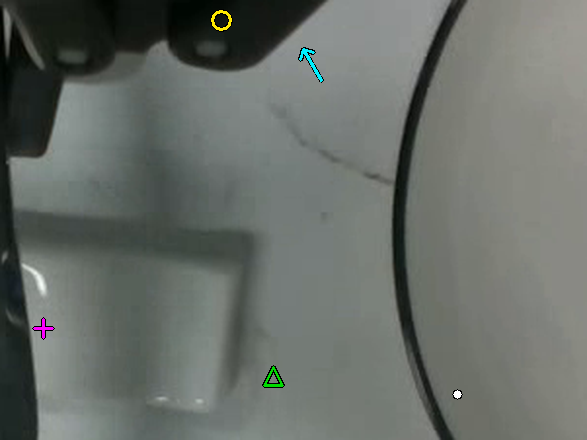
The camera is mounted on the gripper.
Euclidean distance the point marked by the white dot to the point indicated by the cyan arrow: 7.7 centimetres
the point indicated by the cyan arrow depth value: 24.7 centimetres
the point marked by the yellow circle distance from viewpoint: 13.1 centimetres
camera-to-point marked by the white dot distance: 24.2 centimetres
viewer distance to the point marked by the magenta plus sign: 23.2 centimetres
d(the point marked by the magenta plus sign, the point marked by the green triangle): 5.0 centimetres
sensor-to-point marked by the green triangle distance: 24.9 centimetres
